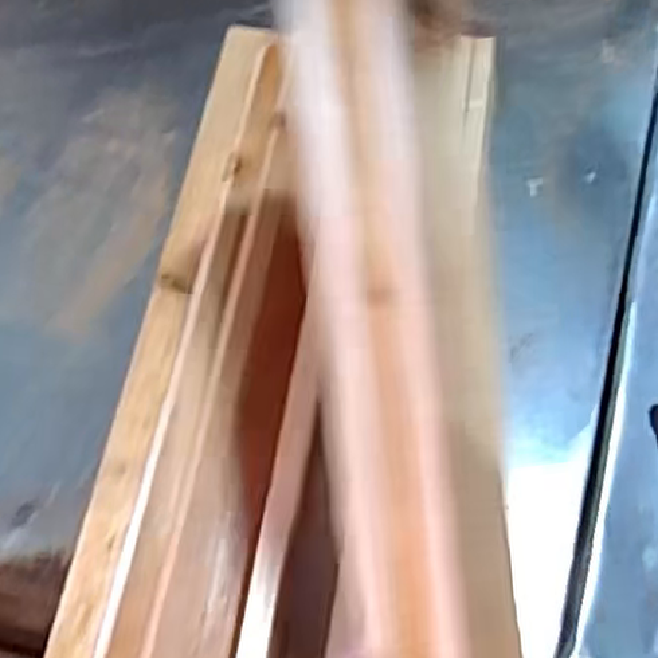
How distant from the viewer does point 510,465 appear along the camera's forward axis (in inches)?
24.13

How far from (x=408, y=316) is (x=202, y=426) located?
0.19 meters

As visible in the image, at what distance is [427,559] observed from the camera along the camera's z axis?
1.297 feet

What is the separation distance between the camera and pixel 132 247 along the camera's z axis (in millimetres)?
718

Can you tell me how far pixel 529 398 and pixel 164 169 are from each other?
318 millimetres

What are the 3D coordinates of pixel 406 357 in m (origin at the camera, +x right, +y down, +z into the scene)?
(0.032, 0.012, 0.409)

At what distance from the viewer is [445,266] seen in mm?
419

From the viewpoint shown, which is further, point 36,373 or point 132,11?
point 132,11

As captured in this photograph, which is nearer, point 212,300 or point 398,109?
point 398,109

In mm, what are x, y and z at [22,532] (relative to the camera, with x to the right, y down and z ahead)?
(-180, 120, 599)

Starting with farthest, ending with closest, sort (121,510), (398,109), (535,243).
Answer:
(535,243) → (121,510) → (398,109)

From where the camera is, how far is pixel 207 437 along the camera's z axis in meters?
0.56

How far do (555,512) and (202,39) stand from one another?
461mm

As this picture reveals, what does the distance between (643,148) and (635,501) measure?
0.28 m

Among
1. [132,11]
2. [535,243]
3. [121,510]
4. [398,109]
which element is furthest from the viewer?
[132,11]

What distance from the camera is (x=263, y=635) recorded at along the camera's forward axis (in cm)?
50.0

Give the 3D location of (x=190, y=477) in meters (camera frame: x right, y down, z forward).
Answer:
(-0.076, 0.082, 0.555)

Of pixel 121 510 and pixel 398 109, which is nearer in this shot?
pixel 398 109

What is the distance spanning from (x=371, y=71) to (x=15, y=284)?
0.36 meters

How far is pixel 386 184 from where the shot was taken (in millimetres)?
433

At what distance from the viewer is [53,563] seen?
58.5 centimetres

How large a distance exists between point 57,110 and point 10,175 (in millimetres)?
67

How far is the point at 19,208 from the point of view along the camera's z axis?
71.3cm
